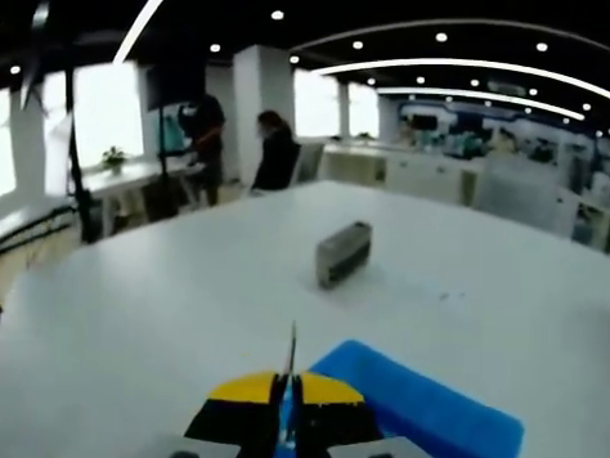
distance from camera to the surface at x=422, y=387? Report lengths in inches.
Maybe 6.4 in.
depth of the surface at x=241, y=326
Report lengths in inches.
11.9 in, roughly.
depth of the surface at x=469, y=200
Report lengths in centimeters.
237.8 cm, roughly.
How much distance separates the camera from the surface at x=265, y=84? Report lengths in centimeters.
Approximately 370.5 cm.
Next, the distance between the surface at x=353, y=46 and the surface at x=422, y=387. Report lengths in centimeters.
Roughly 522.2 cm in a straight line.
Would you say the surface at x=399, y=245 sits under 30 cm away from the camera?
No
